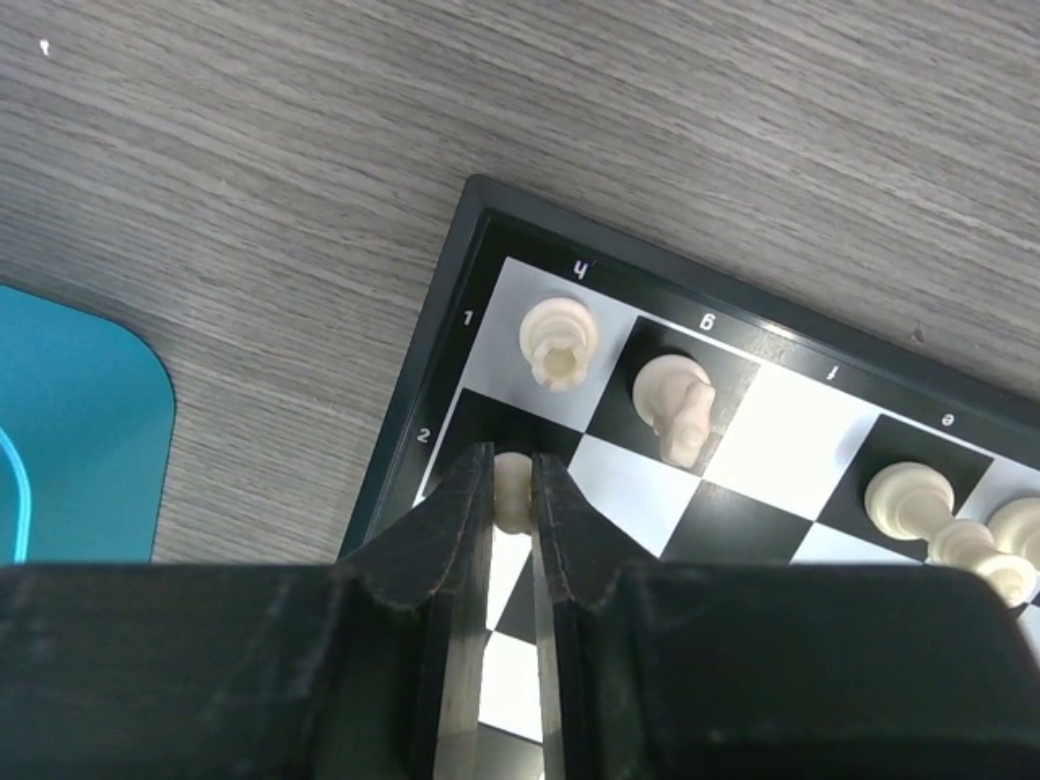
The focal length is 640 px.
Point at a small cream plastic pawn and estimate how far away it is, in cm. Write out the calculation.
Location: (511, 463)
Opposite edges: (512, 452), (512, 533)
Size in pixels = 533 − 452 = 81 px
Real size ≈ 2.0 cm
Depth = focal length × real size / size in pixels = 640 × 2.0 / 81 = 15.8 cm
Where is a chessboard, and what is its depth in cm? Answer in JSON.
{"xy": [821, 405], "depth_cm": 15.0}
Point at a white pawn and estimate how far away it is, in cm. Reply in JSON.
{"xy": [673, 394], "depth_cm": 13.4}
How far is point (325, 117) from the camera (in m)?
0.150
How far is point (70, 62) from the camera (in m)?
0.149
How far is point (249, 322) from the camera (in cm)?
16.7
